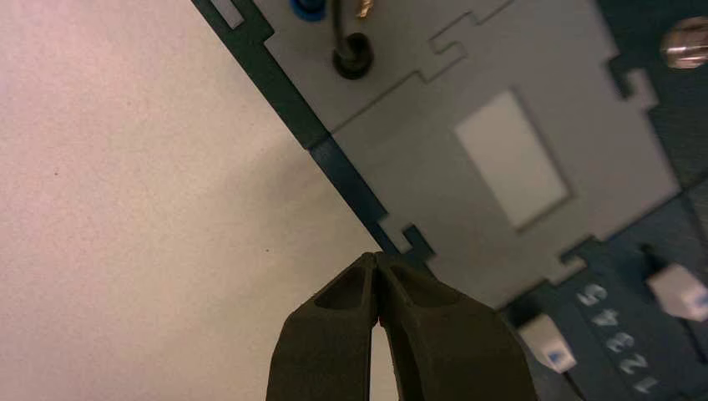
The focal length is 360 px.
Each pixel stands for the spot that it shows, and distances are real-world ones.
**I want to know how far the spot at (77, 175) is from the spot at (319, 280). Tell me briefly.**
Somewhere around 6 inches.

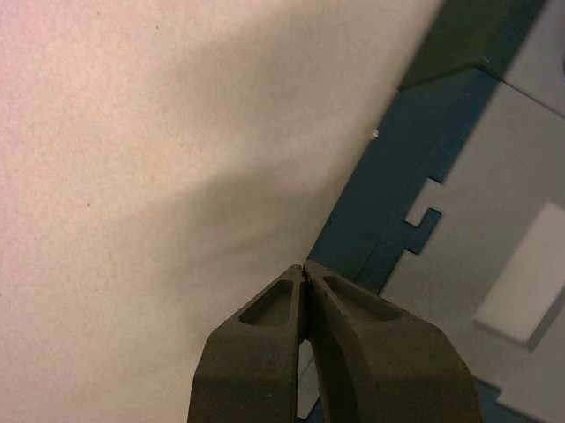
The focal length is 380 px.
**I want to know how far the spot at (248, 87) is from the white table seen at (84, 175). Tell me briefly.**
Somewhere around 3 inches.

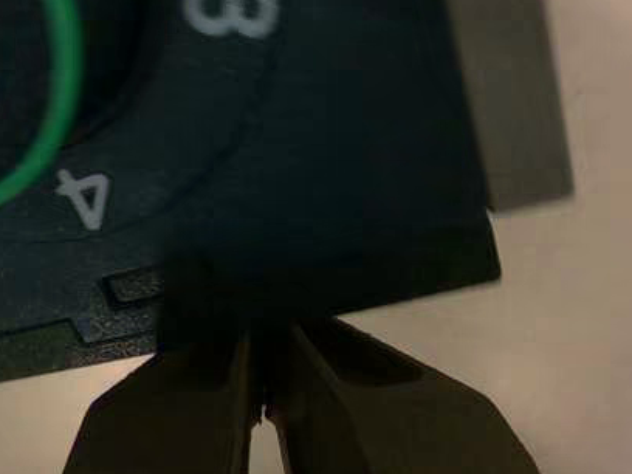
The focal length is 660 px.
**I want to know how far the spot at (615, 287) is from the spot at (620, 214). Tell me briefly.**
Somewhere around 1 inch.

